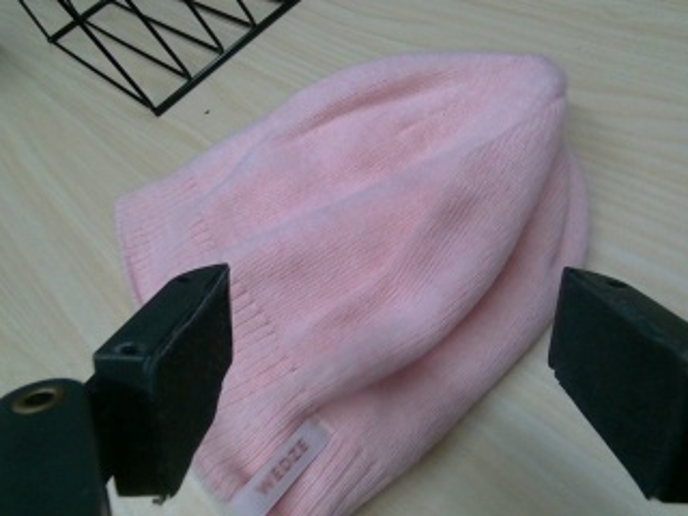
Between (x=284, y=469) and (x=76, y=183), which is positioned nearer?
(x=284, y=469)

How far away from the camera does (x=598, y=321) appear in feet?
0.269

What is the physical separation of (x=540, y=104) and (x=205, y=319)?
6.26 inches

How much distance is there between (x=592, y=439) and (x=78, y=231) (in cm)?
27.6

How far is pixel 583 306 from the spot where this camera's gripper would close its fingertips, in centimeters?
4.4

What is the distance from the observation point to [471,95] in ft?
0.676

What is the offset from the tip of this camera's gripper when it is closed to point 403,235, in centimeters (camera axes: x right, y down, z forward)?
(1.3, -1.5, 6.7)

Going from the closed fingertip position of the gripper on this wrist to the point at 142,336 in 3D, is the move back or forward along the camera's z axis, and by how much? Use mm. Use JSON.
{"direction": "back", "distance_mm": 43}

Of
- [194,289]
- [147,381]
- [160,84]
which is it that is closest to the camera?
[147,381]

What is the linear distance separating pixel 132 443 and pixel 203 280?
0.032 meters

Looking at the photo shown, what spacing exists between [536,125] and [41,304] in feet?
0.844

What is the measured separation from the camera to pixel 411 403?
16.3cm

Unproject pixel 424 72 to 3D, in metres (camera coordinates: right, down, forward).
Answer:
(0.037, -0.086, 0.216)

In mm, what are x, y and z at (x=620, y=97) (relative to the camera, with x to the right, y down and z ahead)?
(133, -77, 224)

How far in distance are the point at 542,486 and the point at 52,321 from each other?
0.238 meters

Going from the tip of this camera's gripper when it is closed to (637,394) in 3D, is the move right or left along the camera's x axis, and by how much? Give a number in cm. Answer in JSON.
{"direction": "right", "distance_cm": 3.7}

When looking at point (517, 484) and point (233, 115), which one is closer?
point (517, 484)

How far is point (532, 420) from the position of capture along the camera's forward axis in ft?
0.532

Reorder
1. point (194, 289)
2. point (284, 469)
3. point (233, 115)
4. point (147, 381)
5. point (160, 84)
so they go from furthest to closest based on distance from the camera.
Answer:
point (160, 84)
point (233, 115)
point (284, 469)
point (194, 289)
point (147, 381)

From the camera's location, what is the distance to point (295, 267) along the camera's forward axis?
0.186 m

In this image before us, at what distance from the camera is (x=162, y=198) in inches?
9.25

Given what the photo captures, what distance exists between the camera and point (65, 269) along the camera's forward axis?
25.8cm

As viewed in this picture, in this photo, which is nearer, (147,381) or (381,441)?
(147,381)

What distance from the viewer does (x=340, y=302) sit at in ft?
0.587

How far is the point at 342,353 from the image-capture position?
16.2cm

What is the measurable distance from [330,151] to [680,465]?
6.96 inches

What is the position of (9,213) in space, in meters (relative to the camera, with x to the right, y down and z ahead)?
(-0.214, -0.028, 0.297)
